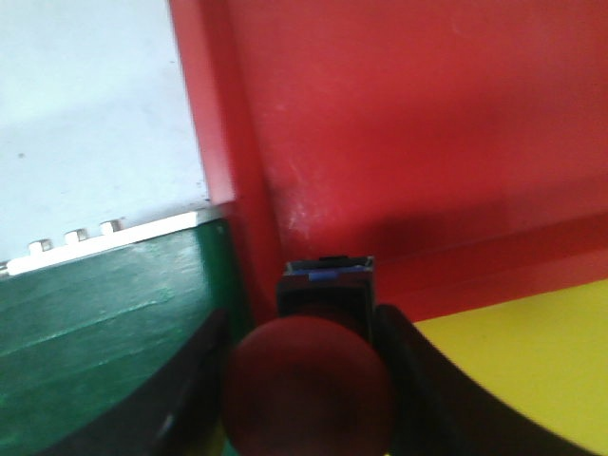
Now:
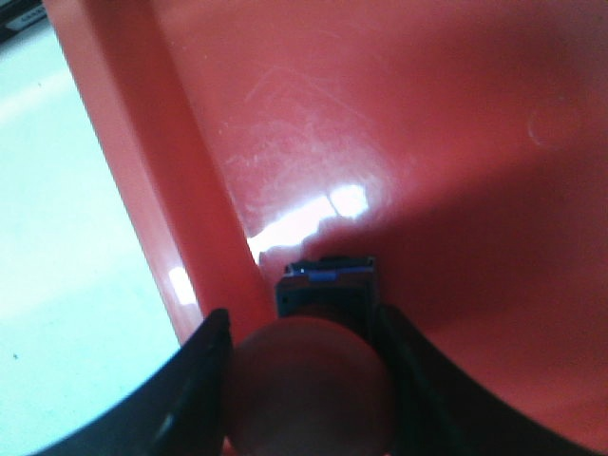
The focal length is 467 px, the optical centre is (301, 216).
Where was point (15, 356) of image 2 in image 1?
[19, 156]
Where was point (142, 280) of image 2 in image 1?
[144, 100]
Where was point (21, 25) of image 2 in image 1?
out of view
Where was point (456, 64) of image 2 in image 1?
out of view
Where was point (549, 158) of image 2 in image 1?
[451, 41]
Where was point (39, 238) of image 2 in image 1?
[58, 55]
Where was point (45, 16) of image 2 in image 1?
out of view
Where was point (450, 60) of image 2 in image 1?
out of view
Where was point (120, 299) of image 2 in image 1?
[123, 113]
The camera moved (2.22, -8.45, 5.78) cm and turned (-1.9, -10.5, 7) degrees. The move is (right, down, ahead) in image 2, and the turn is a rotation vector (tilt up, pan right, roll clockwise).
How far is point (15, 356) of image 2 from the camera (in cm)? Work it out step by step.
In image 1: (19, 156)
Lens distortion: small
With the camera's turn undone = (19, 156) rotated by (1.9, 10.5, -7) degrees = (119, 173)
Shift in y = 173 − 356 = -183 px
Pixels from centre = 173 − 216 = -43 px
Depth = (focal length × move down − pixels from centre × move ahead) ÷ shift = (467 × (-8.45) − (-43) × 5.78) ÷ (-183) = (-3946.15 − (-248.54)) ÷ (-183) = -3697.61 ÷ (-183) = 20.2 cm
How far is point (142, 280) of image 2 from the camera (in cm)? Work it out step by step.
In image 1: (144, 100)
Lens distortion: small
With the camera's turn undone = (144, 100) rotated by (1.9, 10.5, -7) degrees = (220, 103)
Shift in y = 103 − 280 = -177 px
Pixels from centre = 103 − 216 = -113 px
Depth = (focal length × move down − pixels from centre × move ahead) ÷ shift = (467 × (-8.45) − (-113) × 5.78) ÷ (-177) = (-3946.15 − (-653.14)) ÷ (-177) = -3293.01 ÷ (-177) = 18.6 cm
